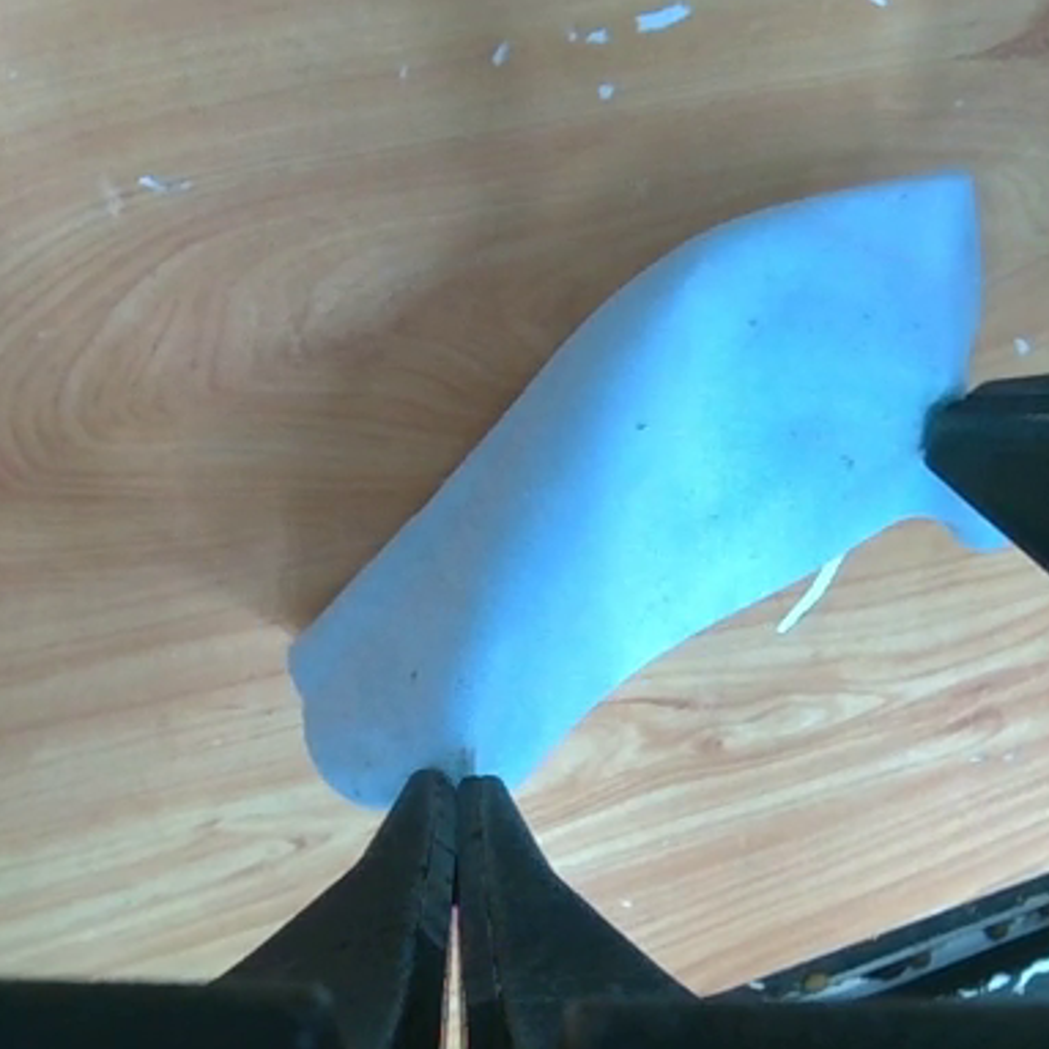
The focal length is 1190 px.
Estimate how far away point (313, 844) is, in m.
0.225
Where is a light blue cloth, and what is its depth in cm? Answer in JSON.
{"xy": [697, 458], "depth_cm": 17.0}
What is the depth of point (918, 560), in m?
0.244
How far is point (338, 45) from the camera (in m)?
0.165
